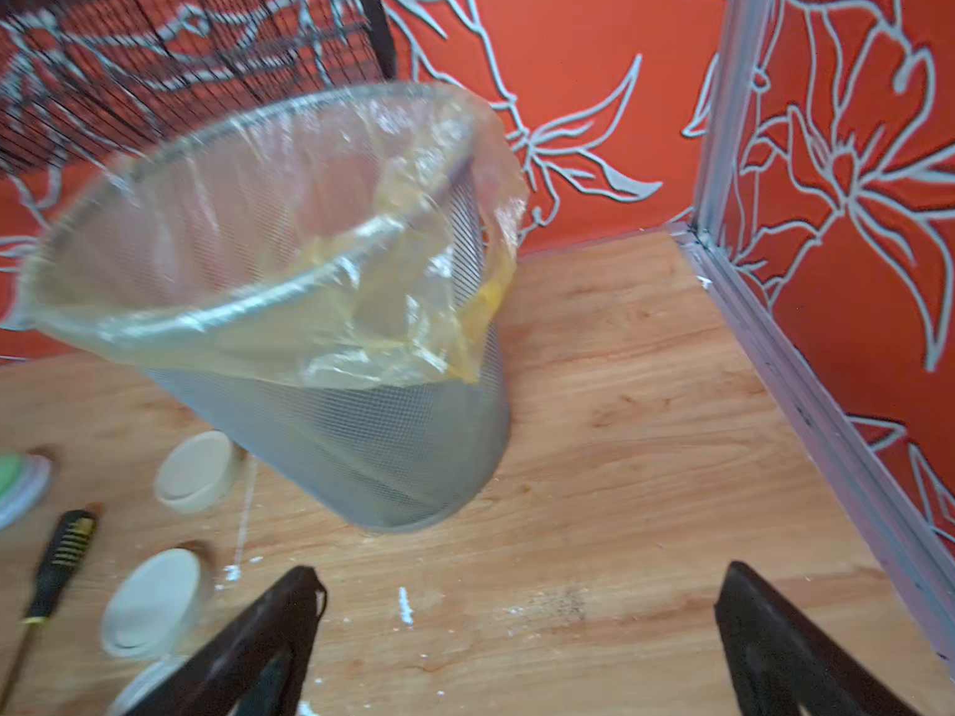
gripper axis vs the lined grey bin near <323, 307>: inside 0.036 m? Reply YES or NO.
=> NO.
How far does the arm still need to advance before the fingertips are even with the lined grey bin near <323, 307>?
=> Roughly 10.6 cm.
